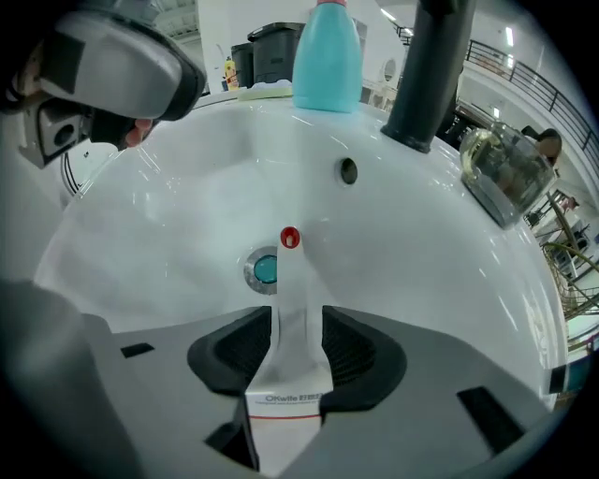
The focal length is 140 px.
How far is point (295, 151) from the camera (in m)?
0.14
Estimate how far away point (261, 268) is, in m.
0.16
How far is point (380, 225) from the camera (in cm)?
8.5
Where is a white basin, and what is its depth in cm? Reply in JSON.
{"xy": [178, 188], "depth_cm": 21.1}
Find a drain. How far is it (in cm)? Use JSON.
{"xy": [265, 269], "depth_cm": 16.2}
